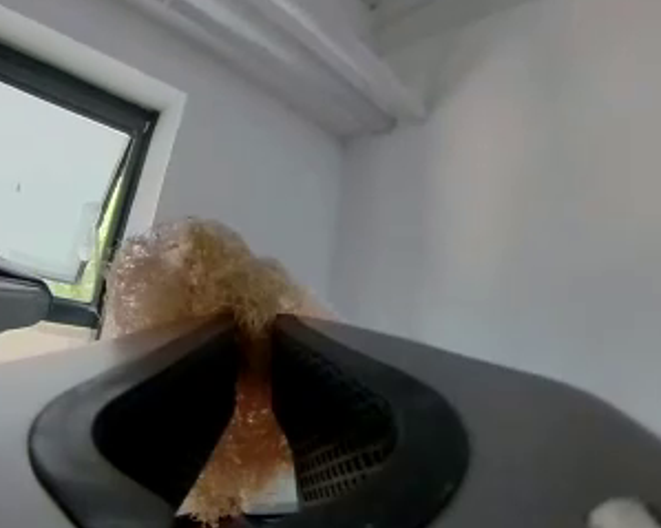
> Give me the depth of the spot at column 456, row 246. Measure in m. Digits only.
1.367
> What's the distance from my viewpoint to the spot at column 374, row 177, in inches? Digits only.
65.1
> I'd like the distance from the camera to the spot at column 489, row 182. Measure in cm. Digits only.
129.2
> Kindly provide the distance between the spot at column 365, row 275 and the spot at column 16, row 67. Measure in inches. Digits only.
67.2
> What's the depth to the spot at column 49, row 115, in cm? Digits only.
92.4
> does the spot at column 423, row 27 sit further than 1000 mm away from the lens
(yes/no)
yes
